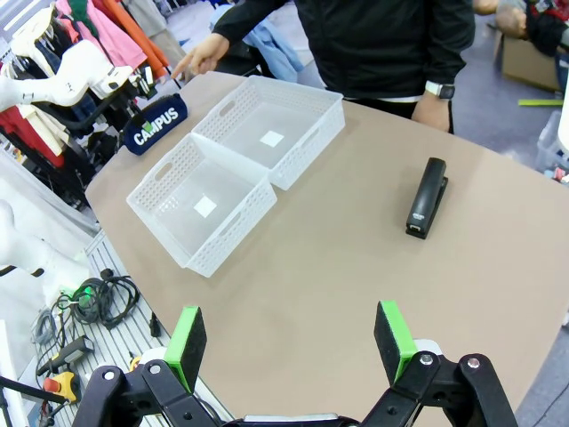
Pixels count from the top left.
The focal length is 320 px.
**Question:** Estimate the distance from the camera to point (282, 19). Give it in centimetres. A rough figure will do.
**Answer:** around 310 centimeters

**Question:** is point (489, 380) behind point (455, 276) depth-wise
Answer yes or no.
**Answer:** no

**Question:** Is point (466, 216) at a shallower depth than point (332, 223)? Answer yes or no.
**Answer:** yes

**Question:** Point (282, 19) to point (268, 72), how far, in centimetres? A rough figure will do.
**Answer:** around 151 centimeters

**Question:** how far away is point (268, 72) from the camera in this shot
Give it in centimetres. A rough figure will do.
**Answer:** around 215 centimeters

**Question:** Estimate the distance from the camera to point (355, 326). Give it in centimetres. A rough figure will do.
**Answer:** around 43 centimeters

